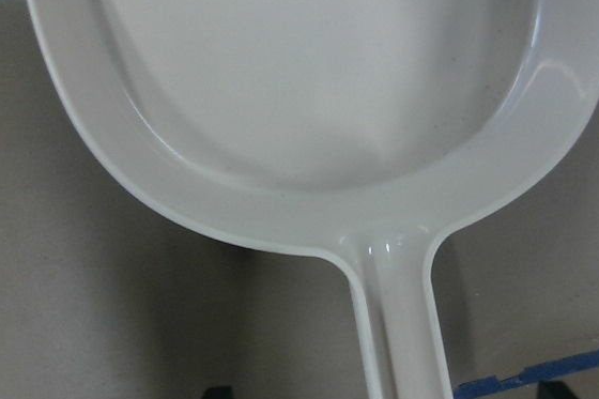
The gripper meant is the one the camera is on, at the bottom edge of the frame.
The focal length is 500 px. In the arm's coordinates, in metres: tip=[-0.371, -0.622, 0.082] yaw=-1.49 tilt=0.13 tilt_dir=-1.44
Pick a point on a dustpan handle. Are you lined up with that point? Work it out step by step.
Dustpan handle: at (410, 389)
Where the gripper would land: (371, 374)
Offset right in the image ≈ 0.014 m
Offset up in the image ≈ -0.006 m
Image right, in the arm's axes = (cos(yaw), sin(yaw)) = (cos(-1.49), sin(-1.49)) = (0.081, -0.997)
Image up, in the arm's axes = (-sin(yaw), cos(yaw)) = (0.997, 0.081)
Move = offset right · image right + offset up · image up = 0.014 · (0.081, -0.997) + (-0.006) · (0.997, 0.081) = (-0.005, -0.014) m
Target = tip + move = (-0.371, -0.622) + (-0.005, -0.014) = (-0.376, -0.636) m
Length of the move = √((-0.005)² + (-0.014)²) = 0.015 m
Lined up (within 0.02 m)? 0.015 < 0.02, so yes
